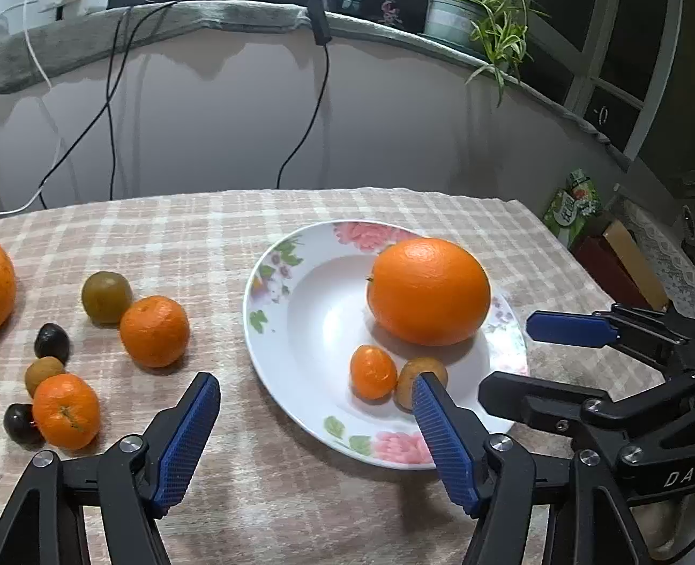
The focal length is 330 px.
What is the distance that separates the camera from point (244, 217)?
27.1cm

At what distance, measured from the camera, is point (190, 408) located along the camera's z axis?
0.09 meters

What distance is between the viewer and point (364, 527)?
122 mm

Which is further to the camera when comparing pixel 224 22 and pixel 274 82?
pixel 274 82

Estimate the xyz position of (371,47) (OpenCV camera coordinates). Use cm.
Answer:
(4.1, -32.5, 37.2)

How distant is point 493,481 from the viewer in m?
0.07

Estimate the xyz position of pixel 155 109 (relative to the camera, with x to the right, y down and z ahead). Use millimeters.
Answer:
(-242, -228, 330)

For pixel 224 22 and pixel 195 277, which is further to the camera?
pixel 224 22

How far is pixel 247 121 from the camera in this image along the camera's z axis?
395 millimetres

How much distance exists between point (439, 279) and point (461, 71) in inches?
17.84

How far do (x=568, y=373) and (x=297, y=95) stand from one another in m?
0.45

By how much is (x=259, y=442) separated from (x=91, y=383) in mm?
101

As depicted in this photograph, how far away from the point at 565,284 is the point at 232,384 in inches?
14.60

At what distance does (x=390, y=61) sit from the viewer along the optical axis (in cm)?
39.5

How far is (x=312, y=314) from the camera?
0.655 feet

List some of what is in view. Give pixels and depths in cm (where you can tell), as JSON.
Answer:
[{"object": "green packet", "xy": [572, 206], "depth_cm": 69.0}, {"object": "potted plant", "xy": [462, 15]}, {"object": "beige checked cloth", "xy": [269, 498], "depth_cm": 12.3}, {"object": "green fruit", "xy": [106, 297], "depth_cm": 15.3}, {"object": "white flowered plate", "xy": [323, 310], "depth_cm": 20.7}, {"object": "brown-green fruit", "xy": [409, 372]}]

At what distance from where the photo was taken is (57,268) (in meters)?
0.18

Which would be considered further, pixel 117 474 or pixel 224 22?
pixel 224 22
